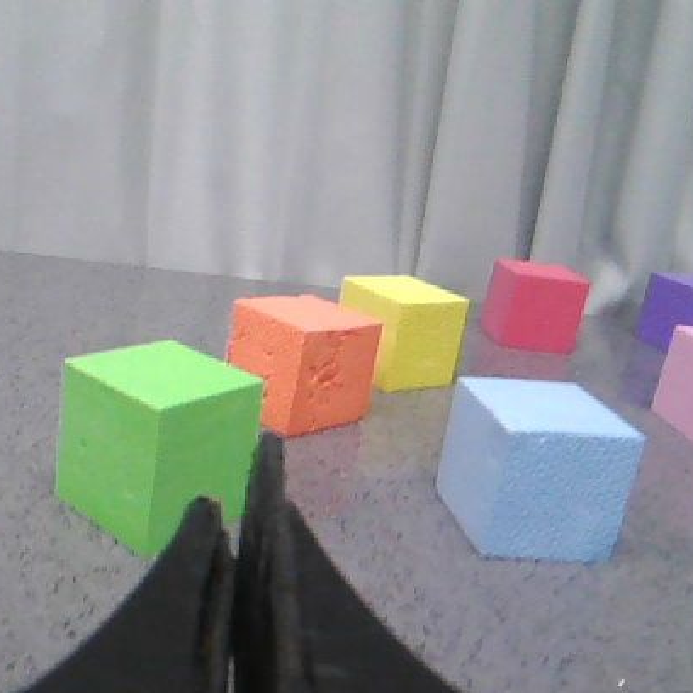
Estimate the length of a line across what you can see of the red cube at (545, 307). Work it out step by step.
Physical span ≈ 7.6 cm
Opposite edges: (486, 296), (581, 315)
Apparent span = sqrt((581 - 486)^2 + (315 - 296)^2) = 97 px
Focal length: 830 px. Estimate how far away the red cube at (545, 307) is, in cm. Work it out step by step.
Distance from the camera = focal length * physical span / apparent span = 830 * 7.6 / 97 = 65.0 cm
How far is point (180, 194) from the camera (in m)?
0.768
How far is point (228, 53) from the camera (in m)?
0.732
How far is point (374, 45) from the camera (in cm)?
72.8
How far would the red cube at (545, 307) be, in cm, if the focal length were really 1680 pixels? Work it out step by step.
Distance from the camera = focal length * physical span / apparent span = 1680 * 7.6 / 97 = 131.6 cm
